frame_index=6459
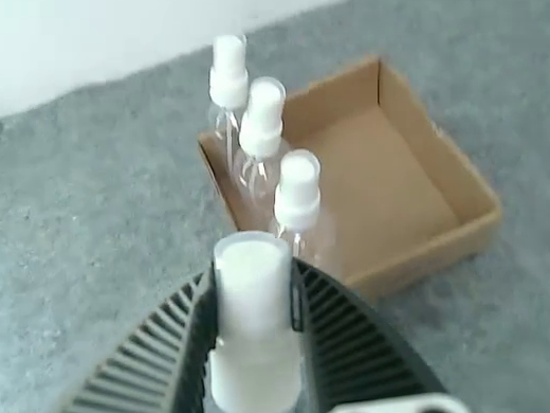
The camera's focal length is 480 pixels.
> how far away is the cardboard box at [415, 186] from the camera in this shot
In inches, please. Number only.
15.4
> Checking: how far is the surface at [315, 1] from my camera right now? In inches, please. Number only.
20.3
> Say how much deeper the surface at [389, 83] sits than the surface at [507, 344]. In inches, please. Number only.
3.2
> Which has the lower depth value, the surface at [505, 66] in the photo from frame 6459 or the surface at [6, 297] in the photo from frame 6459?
surface at [6, 297] in the photo from frame 6459
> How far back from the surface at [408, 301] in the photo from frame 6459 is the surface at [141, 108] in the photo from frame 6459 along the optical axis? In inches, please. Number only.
5.9
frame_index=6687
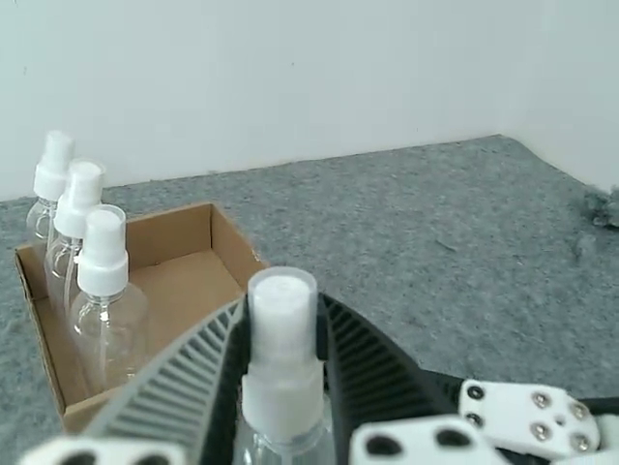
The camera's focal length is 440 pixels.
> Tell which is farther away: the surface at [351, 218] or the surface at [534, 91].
surface at [534, 91]
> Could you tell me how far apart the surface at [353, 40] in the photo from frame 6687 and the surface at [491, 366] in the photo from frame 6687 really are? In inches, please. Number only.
16.7
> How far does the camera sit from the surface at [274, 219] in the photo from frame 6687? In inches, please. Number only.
19.8
